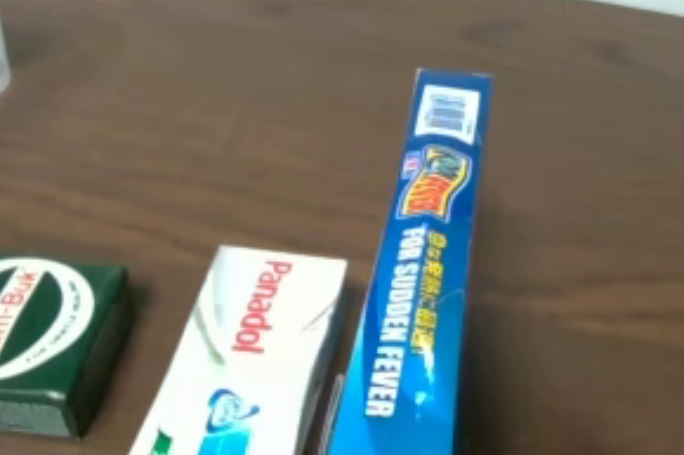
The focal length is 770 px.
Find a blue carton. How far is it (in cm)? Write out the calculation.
Location: (390, 437)
Edges: (345, 373), (455, 383)
Span in pixels = √((455 - 345)² + (383 - 373)²) = 110 px
Actual span ≈ 2.4 cm
Distance = focal length · actual span / span in pixels = 770 · 2.4 / 110 = 16.8 cm
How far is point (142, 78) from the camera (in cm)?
42.0
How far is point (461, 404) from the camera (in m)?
0.290
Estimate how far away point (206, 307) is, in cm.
27.2
